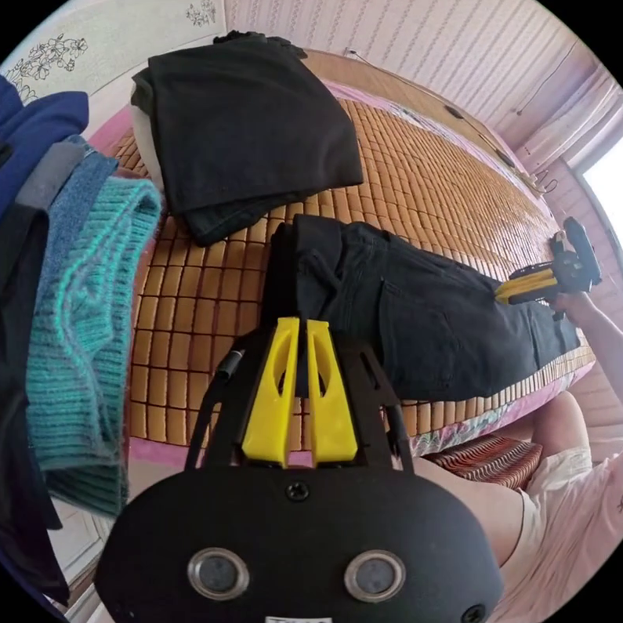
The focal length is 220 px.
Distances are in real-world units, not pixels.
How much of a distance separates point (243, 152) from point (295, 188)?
0.070m

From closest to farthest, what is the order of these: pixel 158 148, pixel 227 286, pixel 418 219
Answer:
1. pixel 158 148
2. pixel 227 286
3. pixel 418 219

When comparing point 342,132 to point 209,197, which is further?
point 342,132

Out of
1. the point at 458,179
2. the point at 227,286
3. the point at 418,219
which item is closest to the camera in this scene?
the point at 227,286

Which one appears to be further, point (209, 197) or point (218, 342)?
point (218, 342)

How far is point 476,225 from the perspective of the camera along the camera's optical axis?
0.445 meters

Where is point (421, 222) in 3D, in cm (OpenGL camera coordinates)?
(21.2, 17.3, -37.9)

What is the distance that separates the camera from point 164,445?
189 millimetres

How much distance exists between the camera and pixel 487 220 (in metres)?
0.478

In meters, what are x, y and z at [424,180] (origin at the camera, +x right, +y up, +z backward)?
(0.266, 0.308, -0.431)

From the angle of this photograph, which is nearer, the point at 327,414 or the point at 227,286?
the point at 327,414

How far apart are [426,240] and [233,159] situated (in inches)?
13.23

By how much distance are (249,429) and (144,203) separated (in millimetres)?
187

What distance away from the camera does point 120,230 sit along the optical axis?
0.360 feet

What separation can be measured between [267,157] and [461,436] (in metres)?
0.483

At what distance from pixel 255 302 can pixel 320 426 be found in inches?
8.23

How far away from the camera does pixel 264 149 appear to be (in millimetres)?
195

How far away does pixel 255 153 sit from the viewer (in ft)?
0.627

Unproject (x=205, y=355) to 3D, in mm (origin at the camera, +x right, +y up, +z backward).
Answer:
(-118, -48, -226)

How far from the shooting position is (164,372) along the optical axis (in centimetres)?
20.9

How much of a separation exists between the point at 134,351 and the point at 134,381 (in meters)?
0.035

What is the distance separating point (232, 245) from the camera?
0.896 ft

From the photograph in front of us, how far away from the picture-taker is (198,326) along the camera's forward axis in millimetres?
234
